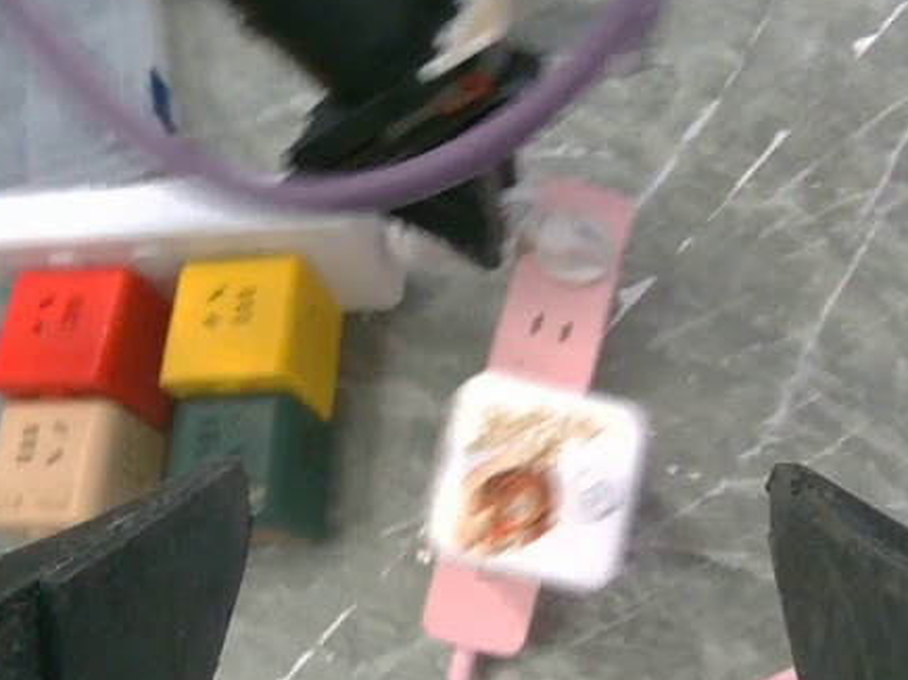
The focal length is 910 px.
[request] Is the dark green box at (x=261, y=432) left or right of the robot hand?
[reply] Left.
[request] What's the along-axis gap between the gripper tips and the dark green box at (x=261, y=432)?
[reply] 5.7 in.
